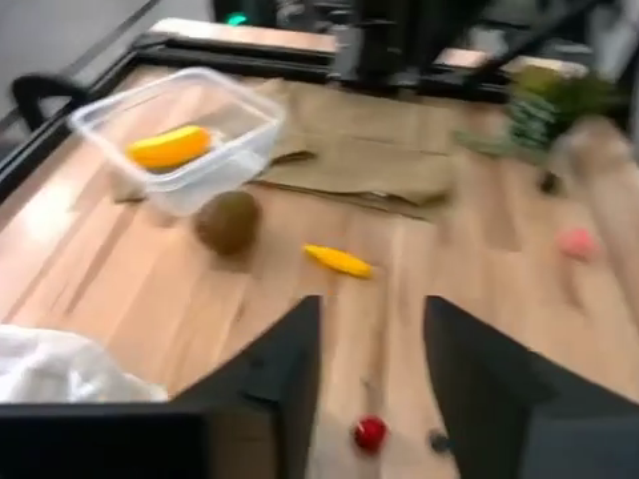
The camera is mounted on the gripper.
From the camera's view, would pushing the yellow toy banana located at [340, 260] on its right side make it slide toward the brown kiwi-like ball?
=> yes
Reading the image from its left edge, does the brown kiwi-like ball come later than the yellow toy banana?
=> no
